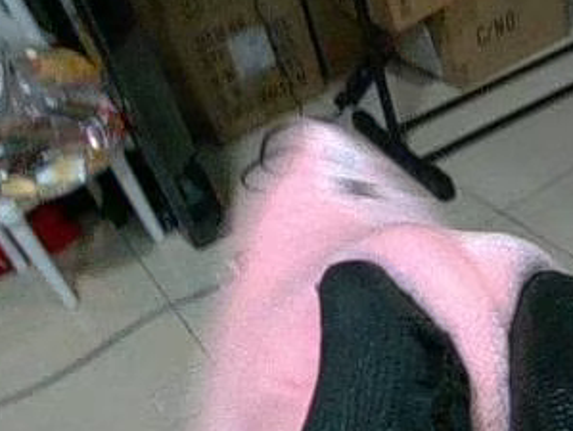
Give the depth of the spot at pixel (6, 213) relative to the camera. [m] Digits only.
1.35

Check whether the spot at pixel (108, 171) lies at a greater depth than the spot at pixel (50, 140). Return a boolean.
True

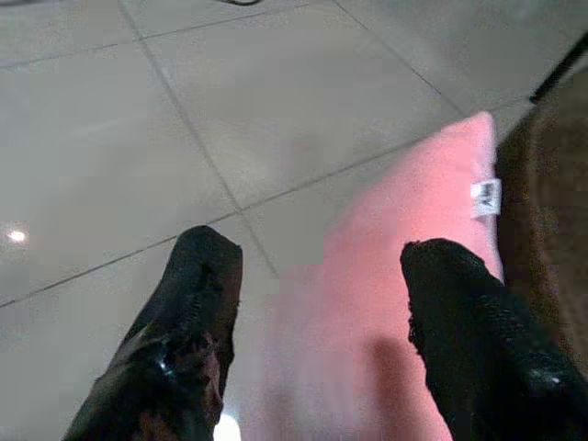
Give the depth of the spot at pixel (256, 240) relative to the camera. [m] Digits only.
0.62

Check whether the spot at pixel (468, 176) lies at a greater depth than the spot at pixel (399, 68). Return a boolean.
False

